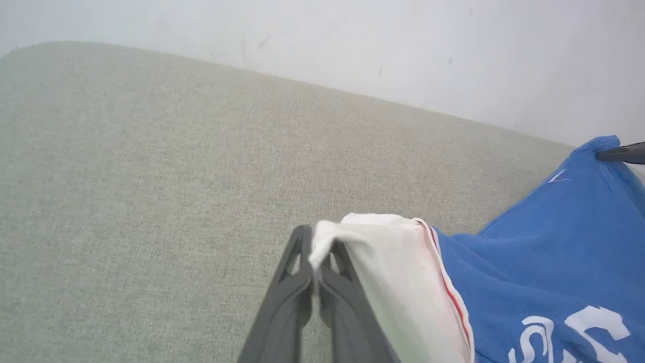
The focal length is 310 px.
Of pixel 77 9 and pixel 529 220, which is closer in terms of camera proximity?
pixel 529 220

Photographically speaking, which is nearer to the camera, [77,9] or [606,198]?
[606,198]

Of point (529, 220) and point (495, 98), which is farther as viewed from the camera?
point (495, 98)

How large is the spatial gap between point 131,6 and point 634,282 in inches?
30.23

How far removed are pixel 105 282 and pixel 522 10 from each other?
2.278 feet

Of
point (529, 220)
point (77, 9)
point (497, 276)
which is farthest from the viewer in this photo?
point (77, 9)

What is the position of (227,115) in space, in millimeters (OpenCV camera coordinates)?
(-105, -73, 345)

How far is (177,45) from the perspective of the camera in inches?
22.44

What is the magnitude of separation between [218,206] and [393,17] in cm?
47.2

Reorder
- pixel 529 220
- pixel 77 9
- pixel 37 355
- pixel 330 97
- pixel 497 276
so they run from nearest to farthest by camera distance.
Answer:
pixel 37 355 < pixel 497 276 < pixel 529 220 < pixel 330 97 < pixel 77 9

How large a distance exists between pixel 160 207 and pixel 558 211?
0.368 meters

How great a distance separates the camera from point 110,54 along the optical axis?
0.407m

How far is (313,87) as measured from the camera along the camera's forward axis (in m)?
0.461

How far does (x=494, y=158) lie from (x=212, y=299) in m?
0.375

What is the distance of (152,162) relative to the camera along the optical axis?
0.869 feet

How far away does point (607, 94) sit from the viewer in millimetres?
645

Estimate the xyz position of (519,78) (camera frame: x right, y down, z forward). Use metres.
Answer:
(0.399, -0.208, 0.621)

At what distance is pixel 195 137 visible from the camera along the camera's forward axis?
301 millimetres

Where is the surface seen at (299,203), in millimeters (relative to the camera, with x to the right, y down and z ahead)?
(-20, 19, 264)

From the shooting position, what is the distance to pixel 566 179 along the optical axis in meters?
0.317

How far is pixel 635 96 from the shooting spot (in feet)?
2.118

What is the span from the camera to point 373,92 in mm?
639

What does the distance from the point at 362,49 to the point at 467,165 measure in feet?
1.056
